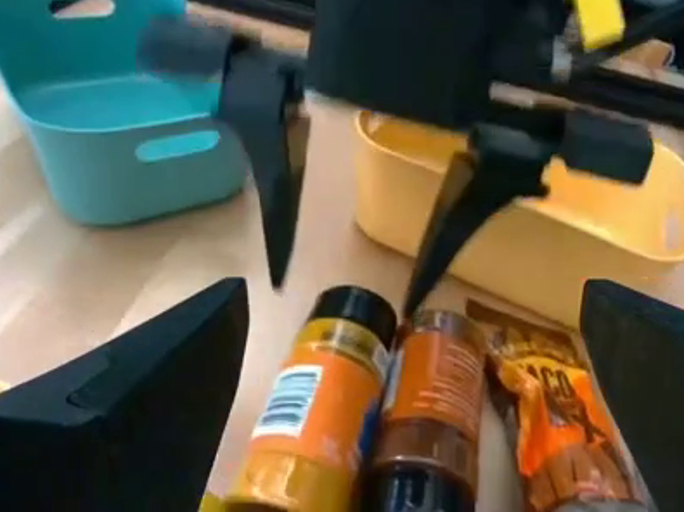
**Question:** What direction, left or right, puts the gripper in line with the shallow orange plastic tray at (534, 253)?
(a) left
(b) right
**Answer:** (b)

**Question:** Estimate how far from the lens the shallow orange plastic tray at (534, 253) is.
(a) 13 inches
(b) 26 inches
**Answer:** (a)

